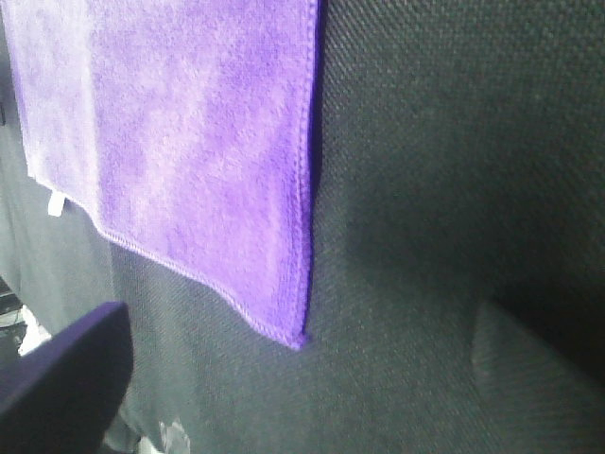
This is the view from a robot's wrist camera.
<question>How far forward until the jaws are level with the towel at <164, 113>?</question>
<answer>0.105 m</answer>
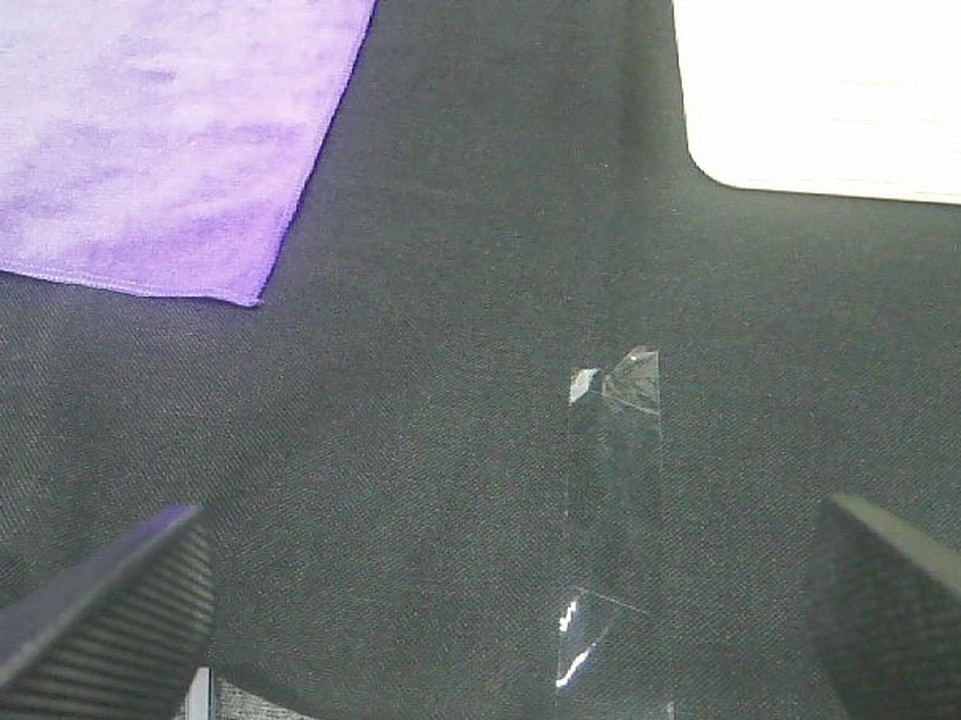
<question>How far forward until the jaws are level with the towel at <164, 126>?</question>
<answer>0.399 m</answer>
